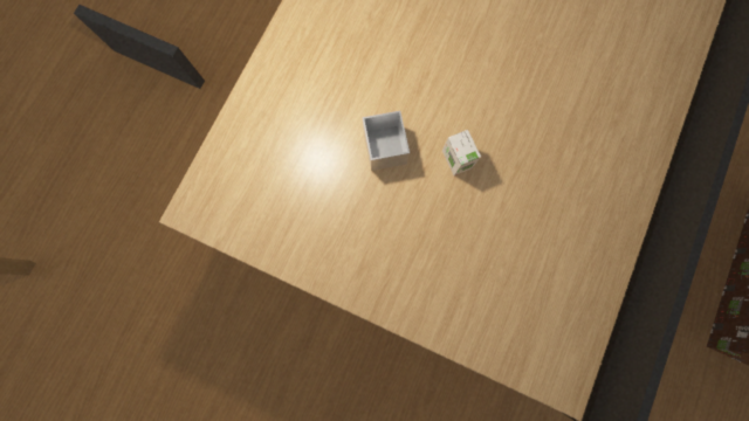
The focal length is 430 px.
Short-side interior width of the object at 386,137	8.3 centimetres
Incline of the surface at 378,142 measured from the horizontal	0 deg
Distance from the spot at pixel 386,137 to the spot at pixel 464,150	20.6 centimetres
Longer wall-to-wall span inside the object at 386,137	9.8 centimetres
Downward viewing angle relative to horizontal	79 deg
